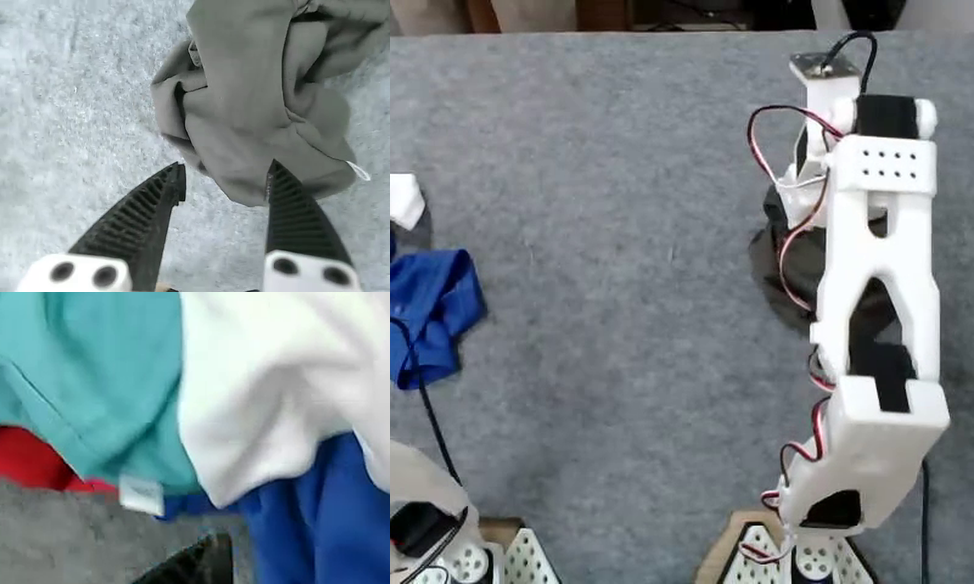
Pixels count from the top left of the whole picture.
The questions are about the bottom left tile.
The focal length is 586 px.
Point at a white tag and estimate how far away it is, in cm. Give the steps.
Location: (141, 494)
Opposite edges: (119, 490), (162, 501)
Size in the image = √((162 - 119)² + (501 - 490)²) = 44 px
True size ≈ 1.7 cm
Distance = focal length × true size / size in the image = 586 × 1.7 / 44 = 22.6 cm
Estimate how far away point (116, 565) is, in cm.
26.6
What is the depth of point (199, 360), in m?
0.199
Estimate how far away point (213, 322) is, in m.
0.197
